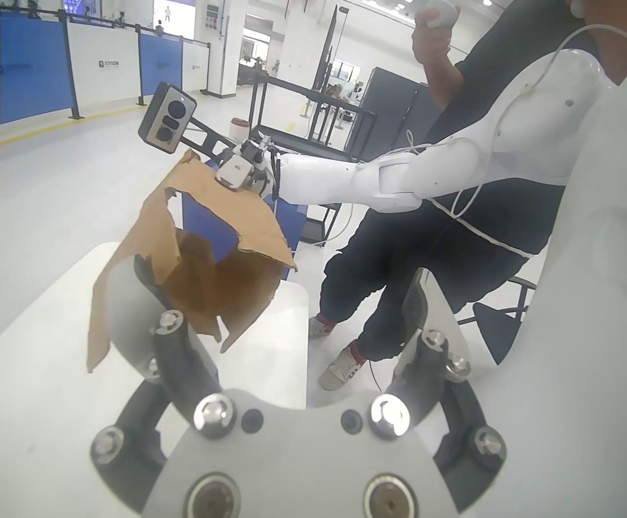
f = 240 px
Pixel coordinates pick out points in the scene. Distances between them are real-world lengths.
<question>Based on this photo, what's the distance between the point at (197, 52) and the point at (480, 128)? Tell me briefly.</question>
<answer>Just about 21.4 ft.</answer>
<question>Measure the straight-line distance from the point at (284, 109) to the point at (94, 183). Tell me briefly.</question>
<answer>15.5 ft or so.</answer>
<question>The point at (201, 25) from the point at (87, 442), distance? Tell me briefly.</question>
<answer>Roughly 23.4 ft in a straight line.</answer>
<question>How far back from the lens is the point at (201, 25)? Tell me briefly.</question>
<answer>Approximately 15.3 ft.</answer>
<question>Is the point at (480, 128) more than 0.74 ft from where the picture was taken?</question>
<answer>yes</answer>
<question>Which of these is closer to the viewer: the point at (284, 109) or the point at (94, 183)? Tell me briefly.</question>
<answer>The nearer one is the point at (94, 183).</answer>
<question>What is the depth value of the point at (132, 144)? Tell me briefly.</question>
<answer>It's 8.6 ft away.</answer>
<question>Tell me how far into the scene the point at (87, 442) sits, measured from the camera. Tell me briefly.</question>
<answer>I'd estimate 1.0 ft.</answer>
